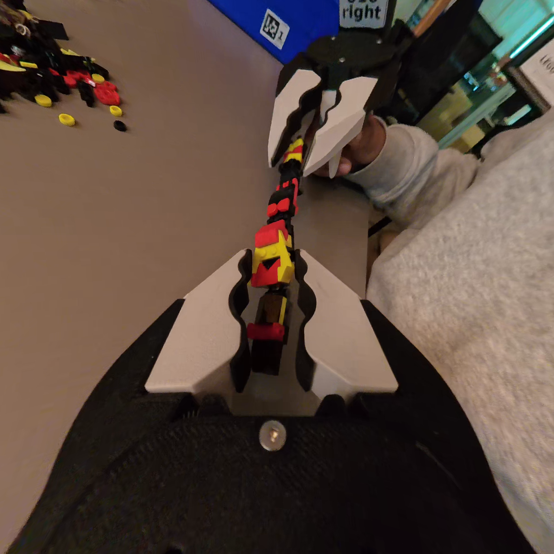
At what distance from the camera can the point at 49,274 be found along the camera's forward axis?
12.0 cm

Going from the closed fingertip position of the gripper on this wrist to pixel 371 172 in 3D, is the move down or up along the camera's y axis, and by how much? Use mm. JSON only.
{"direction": "up", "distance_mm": 114}

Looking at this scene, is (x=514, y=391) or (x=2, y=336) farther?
(x=514, y=391)

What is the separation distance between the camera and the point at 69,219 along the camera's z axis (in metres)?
0.135

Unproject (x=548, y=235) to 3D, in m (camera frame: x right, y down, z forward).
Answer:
(0.216, -0.033, 0.185)

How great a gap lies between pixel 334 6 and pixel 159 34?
0.255 meters

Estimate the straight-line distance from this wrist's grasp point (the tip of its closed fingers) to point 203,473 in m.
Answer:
0.121

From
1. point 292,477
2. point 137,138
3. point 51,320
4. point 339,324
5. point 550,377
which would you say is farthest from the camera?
point 137,138

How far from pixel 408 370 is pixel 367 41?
0.265 m

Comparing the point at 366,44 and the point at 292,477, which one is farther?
the point at 366,44

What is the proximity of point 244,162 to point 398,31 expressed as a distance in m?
2.404

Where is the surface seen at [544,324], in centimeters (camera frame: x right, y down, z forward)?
(18.8, 3.3, 16.3)

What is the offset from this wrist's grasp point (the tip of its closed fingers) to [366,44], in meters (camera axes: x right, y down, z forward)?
(0.075, -0.183, 0.044)

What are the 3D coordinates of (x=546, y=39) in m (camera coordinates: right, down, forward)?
(0.581, -0.511, 0.500)

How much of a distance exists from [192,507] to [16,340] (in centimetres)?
12.1

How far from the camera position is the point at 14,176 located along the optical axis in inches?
5.14

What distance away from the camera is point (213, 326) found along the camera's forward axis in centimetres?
8.2

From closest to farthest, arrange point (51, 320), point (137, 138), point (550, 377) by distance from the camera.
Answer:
point (51, 320), point (550, 377), point (137, 138)

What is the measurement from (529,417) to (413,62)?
2.583 meters

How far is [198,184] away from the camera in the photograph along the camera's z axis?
0.196 m

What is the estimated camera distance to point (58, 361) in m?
0.108

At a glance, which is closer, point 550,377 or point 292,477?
point 292,477

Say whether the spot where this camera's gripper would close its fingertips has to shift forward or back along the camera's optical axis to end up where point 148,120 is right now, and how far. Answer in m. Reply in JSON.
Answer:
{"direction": "forward", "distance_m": 0.045}

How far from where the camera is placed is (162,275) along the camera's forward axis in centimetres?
14.9

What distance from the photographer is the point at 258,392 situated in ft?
0.485

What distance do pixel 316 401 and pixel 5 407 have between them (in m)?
0.160

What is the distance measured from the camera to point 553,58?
0.498 metres
